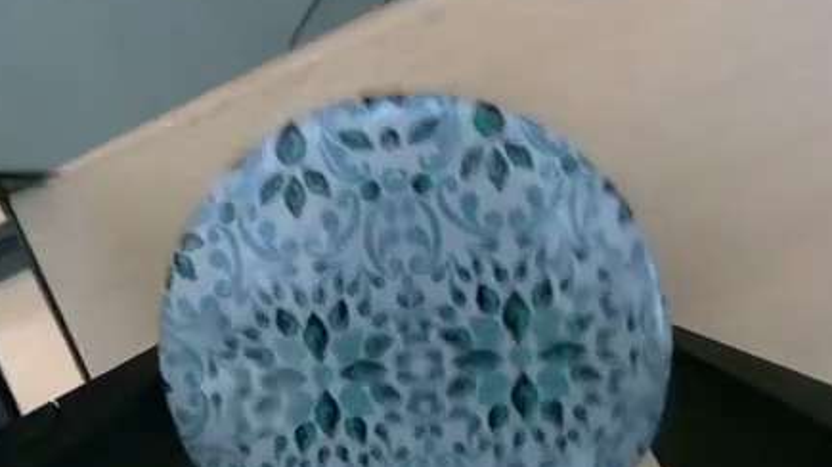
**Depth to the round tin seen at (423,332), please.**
Close to 7.7 cm.

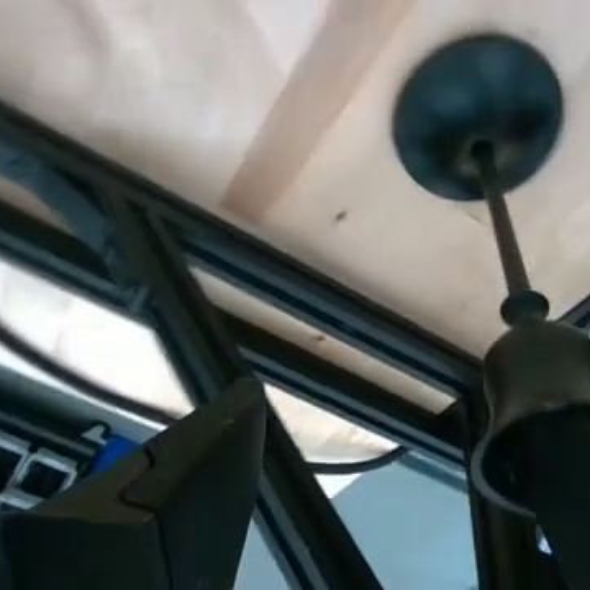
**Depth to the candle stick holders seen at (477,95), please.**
Close to 21.6 cm.

